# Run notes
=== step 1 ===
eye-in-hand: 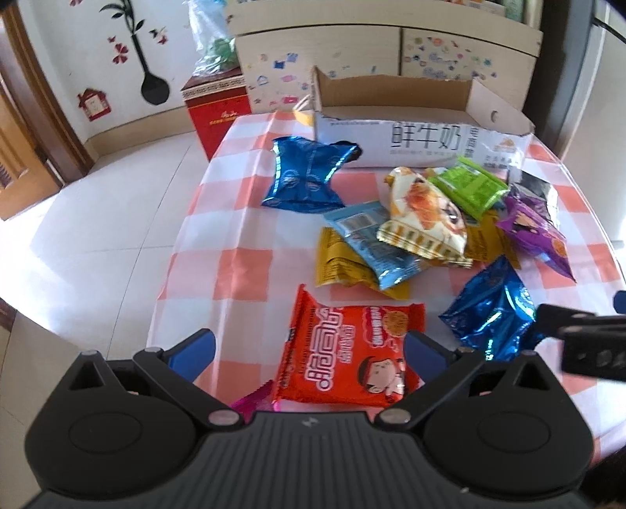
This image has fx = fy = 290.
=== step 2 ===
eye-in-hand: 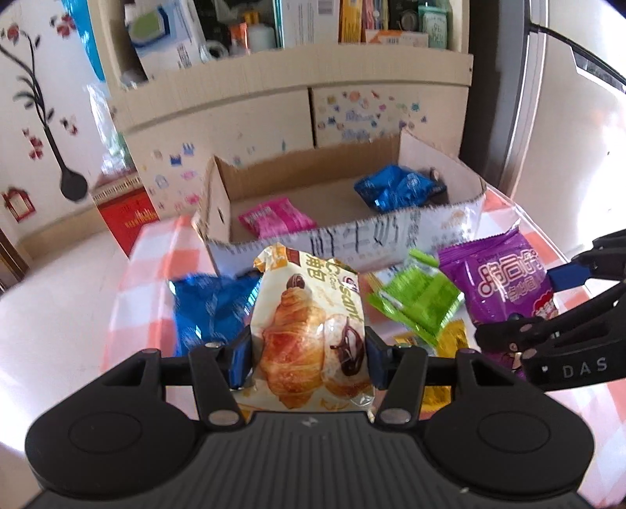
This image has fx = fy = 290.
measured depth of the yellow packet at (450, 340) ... 20.9cm
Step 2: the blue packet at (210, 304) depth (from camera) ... 21.7cm
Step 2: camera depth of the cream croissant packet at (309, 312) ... 12.8cm
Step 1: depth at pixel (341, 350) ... 19.9cm
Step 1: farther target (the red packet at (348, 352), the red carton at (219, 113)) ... the red carton
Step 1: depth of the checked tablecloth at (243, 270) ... 27.0cm
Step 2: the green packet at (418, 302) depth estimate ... 22.5cm
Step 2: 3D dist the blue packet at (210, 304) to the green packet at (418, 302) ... 16.6cm
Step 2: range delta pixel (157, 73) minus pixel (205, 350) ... 19.7cm
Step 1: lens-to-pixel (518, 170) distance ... 28.6cm
